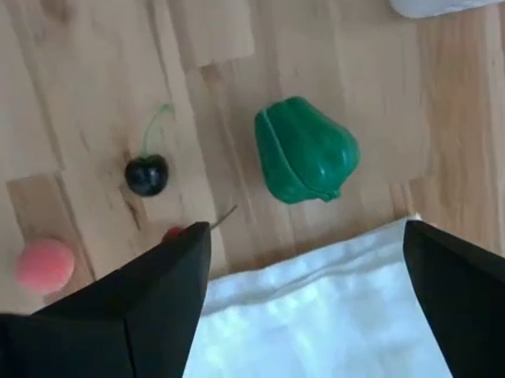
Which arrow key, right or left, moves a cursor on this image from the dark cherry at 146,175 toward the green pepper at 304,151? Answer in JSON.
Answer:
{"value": "right"}
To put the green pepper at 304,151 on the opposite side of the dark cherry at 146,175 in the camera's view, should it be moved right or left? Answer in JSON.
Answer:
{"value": "left"}
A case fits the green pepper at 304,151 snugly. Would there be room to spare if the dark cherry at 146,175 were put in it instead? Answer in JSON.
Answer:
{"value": "yes"}
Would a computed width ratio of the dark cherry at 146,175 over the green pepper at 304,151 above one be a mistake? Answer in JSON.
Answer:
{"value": "yes"}
